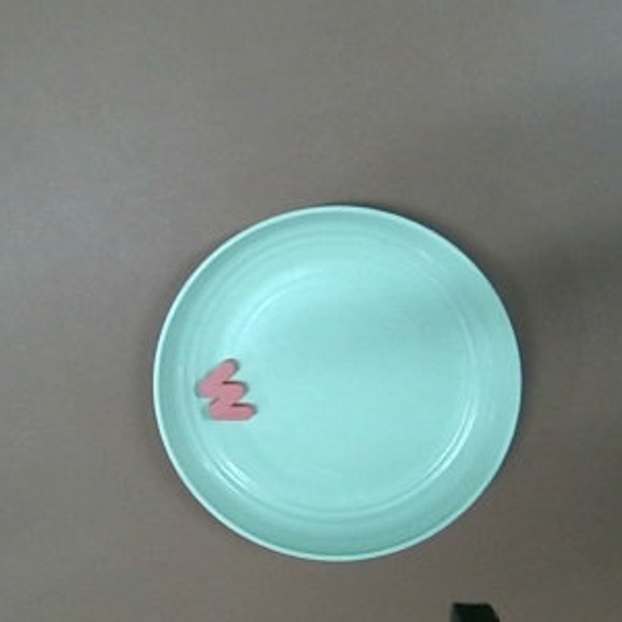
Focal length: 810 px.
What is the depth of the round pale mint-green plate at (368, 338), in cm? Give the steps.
True span ≈ 20.0 cm
Opposite edges: (154, 382), (519, 382)
Span in the image = 519 − 154 = 365 px
Depth = focal length × true span ÷ span in the image = 810 × 20.0 ÷ 365 = 44.4 cm
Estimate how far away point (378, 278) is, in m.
0.45
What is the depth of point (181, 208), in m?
0.45
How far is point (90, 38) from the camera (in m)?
0.44
